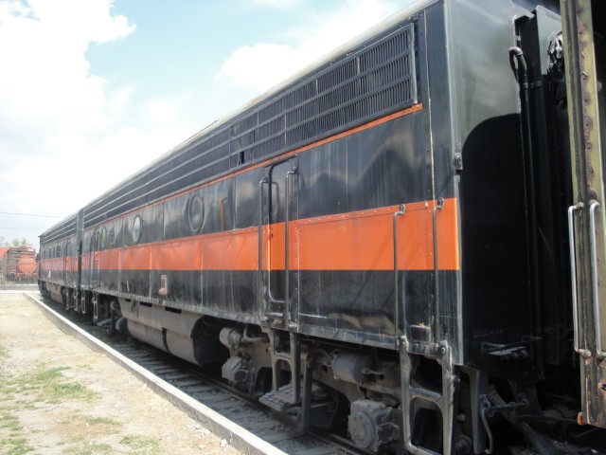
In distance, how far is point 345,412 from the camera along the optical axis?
5.26 meters

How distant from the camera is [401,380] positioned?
3551 mm

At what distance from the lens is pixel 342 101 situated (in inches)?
172

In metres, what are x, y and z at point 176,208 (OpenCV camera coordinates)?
(-2.04, -0.31, 8.09)

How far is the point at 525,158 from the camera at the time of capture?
3621 mm

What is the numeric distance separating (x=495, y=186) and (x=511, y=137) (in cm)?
42

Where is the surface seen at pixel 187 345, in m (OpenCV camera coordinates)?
(-1.81, 1.84, 7.81)

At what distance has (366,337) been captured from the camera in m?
3.84

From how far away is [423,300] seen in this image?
11.1 ft

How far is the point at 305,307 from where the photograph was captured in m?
4.62

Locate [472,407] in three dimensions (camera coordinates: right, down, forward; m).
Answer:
(1.10, 1.17, 3.26)

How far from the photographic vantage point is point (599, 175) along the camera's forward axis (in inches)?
92.2

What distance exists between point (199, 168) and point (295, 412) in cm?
387

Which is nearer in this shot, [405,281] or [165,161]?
[405,281]

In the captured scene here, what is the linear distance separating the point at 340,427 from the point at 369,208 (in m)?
2.78

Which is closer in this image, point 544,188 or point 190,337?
point 544,188

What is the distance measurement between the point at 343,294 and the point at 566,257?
167 centimetres

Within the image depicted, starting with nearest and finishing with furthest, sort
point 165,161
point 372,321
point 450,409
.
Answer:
point 450,409, point 372,321, point 165,161

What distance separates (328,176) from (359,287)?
3.50 ft

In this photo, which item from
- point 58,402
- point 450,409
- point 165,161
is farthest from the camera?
point 165,161

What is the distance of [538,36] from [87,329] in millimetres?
16130

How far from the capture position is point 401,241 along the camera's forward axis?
3604 millimetres

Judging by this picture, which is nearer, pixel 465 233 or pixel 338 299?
pixel 465 233
